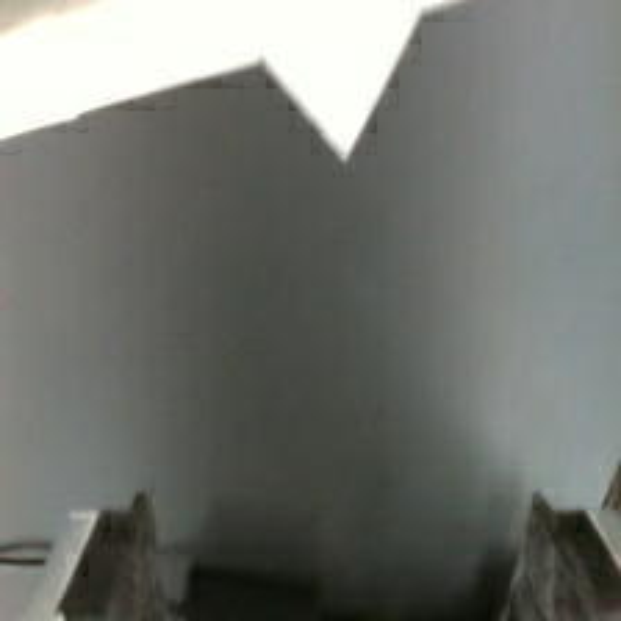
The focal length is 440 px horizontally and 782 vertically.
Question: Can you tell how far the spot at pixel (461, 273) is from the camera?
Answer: About 25.6 centimetres.

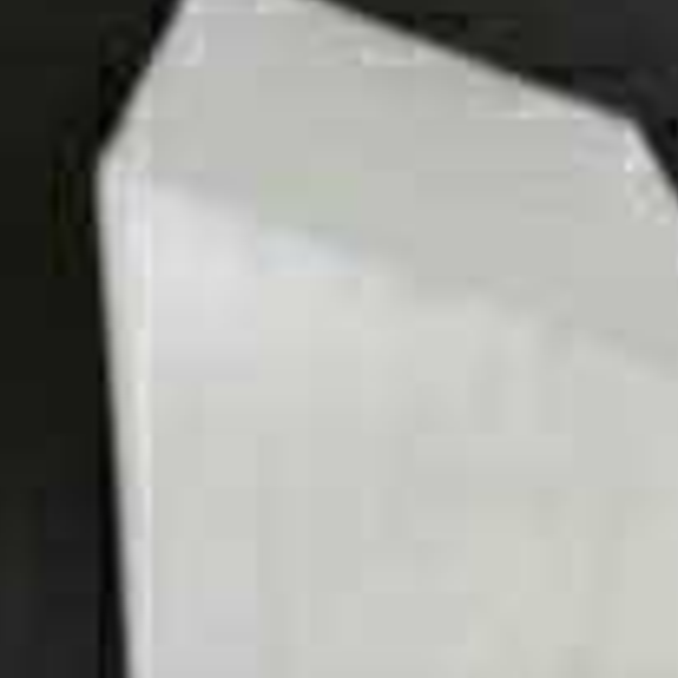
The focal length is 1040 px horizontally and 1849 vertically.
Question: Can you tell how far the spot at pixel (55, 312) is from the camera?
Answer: About 9.3 centimetres.

